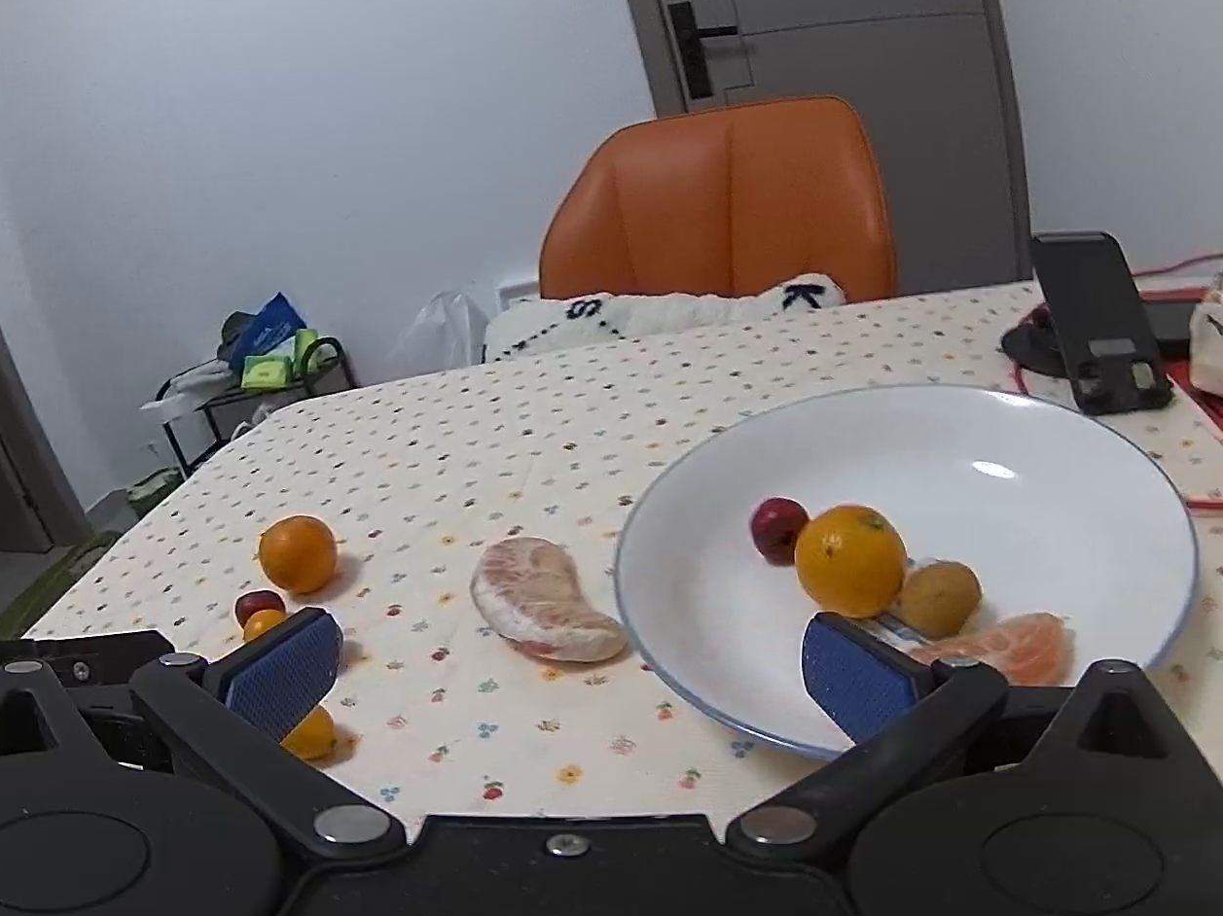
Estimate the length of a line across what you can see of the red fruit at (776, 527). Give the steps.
Real span ≈ 2.5 cm
Endpoints: (764, 559), (787, 498)
Span in the image = √((787 - 764)² + (559 - 498)²) = 65 px
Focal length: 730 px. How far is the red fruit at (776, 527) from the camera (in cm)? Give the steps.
Distance = focal length × real span / span in the image = 730 × 2.5 / 65 = 28.1 cm
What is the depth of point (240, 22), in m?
1.649
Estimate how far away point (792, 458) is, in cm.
30.8
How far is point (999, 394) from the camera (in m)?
0.276
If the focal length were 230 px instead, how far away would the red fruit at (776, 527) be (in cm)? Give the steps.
Distance = focal length × real span / span in the image = 230 × 2.5 / 65 = 8.8 cm
